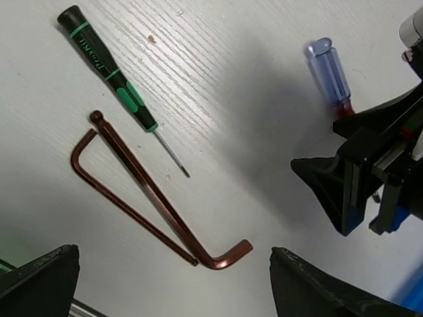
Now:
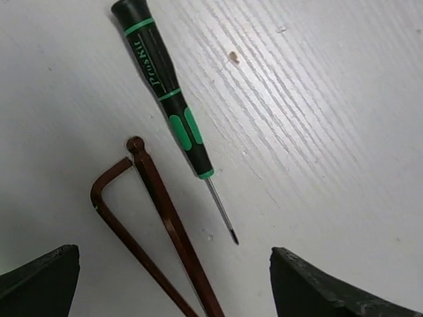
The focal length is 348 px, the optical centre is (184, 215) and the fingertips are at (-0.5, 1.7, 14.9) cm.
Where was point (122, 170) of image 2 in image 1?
[90, 139]
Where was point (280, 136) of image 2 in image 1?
[198, 89]
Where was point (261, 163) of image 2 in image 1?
[191, 112]
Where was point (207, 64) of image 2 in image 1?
[133, 48]
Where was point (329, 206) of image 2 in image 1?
[247, 134]
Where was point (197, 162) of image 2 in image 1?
[144, 120]
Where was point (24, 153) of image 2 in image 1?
[12, 142]
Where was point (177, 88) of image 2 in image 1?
[117, 68]
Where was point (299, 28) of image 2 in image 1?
[192, 10]
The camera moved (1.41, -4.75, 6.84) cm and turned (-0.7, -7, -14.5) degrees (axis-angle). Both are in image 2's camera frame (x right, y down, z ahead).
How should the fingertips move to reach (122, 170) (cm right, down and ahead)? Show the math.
In image 1: (90, 139)
Lens distortion: small
Without the rotation = (90, 139) rotated by (0.7, 7, 14.5) degrees = (156, 121)
Shift in y = 121 − 170 = -49 px
Pixels from centre = 121 − 215 = -94 px
Depth = (focal length × move down − pixels from centre × move ahead) / shift = (348 × (-4.75) − (-94) × 6.84) / (-49) = (-1653 − (-642.96)) / (-49) = -1010.04 / (-49) = 20.6 cm
Right of the camera = (x − centre x) × depth / focal length = (122 − 184) × 20.6 / 348 = -3.7 cm
Down from the camera = (y − centre y) × depth / focal length = (170 − 215) × 20.6 / 348 = -2.7 cm
From the fingertips = (right, down, depth) − fingertips = (-3.7, -2.7, 20.6) − (-0.5, 1.7, 14.9) = (-3.2, -4.4, 5.7) cm
Is that point where the fingertips would close? no
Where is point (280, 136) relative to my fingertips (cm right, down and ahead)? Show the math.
In image 1: (198, 89)
Lens distortion: small
Without the rotation = (198, 89) rotated by (0.7, 7, 14.5) degrees = (273, 95)
Shift in y = 95 − 136 = -41 px
Pixels from centre = 95 − 215 = -120 px
Depth = (focal length × move down − pixels from centre × move ahead) / shift = (348 × (-4.75) − (-120) × 6.84) / (-41) = (-1653 − (-820.8)) / (-41) = -832.2 / (-41) = 20.3 cm
Right of the camera = (x − centre x) × depth / focal length = (280 − 184) × 20.3 / 348 = 5.6 cm
Down from the camera = (y − centre y) × depth / focal length = (136 − 215) × 20.3 / 348 = -4.6 cm
From the fingertips = (right, down, depth) − fingertips = (5.6, -4.6, 20.3) − (-0.5, 1.7, 14.9) = (6.1, -6.3, 5.4) cm
Is that point where the fingertips would close? no
